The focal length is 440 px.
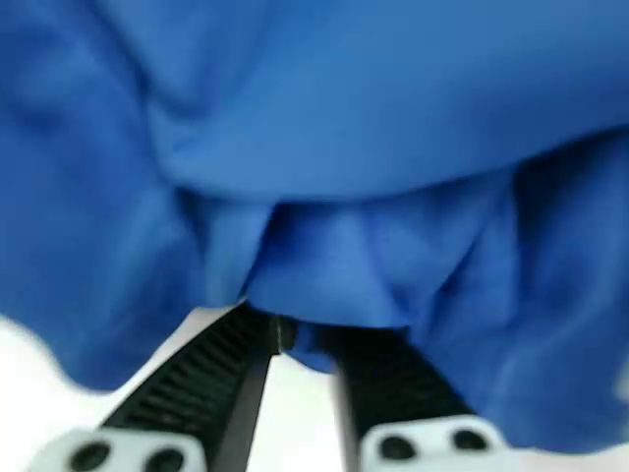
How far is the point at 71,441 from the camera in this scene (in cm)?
7.3

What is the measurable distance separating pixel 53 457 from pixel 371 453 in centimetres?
5.0

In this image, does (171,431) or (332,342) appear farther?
(332,342)

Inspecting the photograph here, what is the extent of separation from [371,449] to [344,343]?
36mm

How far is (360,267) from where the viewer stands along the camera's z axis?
0.10 meters

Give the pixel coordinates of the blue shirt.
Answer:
(343, 147)

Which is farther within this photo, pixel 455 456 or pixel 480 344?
pixel 480 344

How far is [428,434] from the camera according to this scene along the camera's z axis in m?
0.08

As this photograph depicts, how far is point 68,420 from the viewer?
0.514 feet

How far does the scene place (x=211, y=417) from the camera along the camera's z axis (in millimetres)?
83

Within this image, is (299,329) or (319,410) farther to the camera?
(319,410)

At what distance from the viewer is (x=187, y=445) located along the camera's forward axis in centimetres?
7.3

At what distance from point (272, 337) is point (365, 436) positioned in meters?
0.05

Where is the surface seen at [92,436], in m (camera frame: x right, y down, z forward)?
(-0.037, 0.033, 0.074)

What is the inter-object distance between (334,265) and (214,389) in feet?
0.12

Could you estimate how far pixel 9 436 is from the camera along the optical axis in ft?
0.52

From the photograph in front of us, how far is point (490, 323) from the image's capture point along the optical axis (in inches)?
4.49

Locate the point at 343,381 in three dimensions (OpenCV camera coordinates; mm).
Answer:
(6, 30, 93)
